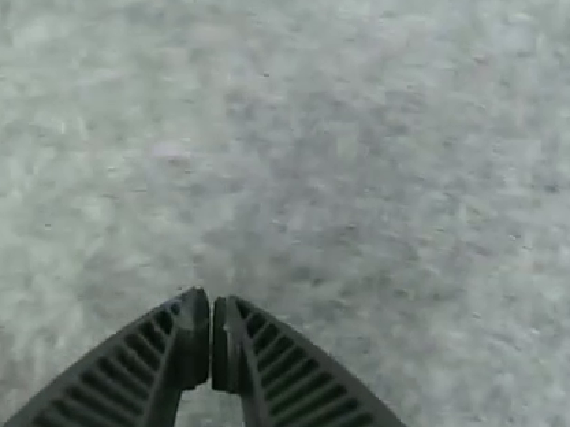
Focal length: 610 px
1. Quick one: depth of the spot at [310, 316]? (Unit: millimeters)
177mm
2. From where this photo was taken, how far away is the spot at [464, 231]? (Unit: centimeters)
19.4cm
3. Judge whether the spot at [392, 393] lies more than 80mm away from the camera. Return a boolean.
True
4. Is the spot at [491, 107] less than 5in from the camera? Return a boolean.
False
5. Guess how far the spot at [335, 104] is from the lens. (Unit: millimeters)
210mm
